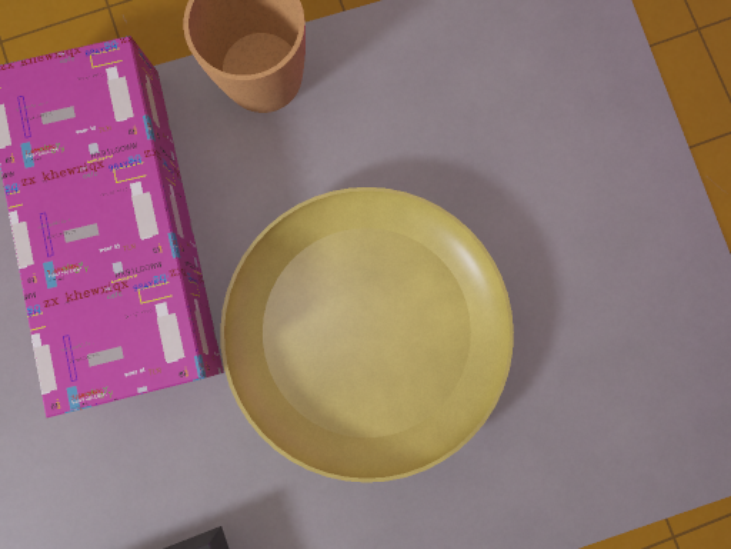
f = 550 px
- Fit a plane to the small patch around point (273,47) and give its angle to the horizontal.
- 0°
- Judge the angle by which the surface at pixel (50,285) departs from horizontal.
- 0°
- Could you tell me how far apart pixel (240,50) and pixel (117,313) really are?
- 14 centimeters
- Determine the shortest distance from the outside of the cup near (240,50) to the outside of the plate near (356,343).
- 5 centimeters
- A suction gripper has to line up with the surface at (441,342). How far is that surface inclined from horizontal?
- 0°
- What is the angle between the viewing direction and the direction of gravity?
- 6°
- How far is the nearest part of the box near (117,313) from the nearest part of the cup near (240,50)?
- 3 centimeters
